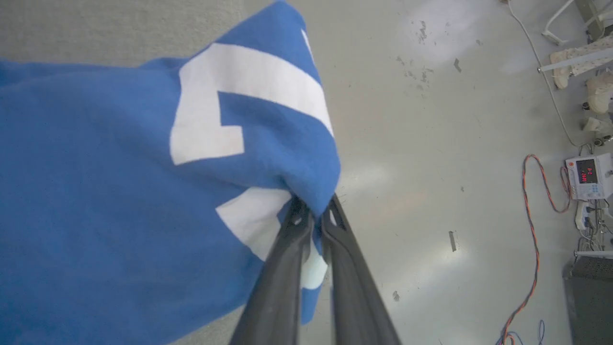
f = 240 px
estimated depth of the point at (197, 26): 174 mm
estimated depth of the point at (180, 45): 166 mm
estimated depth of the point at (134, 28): 151 mm
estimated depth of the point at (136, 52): 150 mm
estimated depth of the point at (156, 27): 159 mm
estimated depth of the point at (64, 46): 130 mm
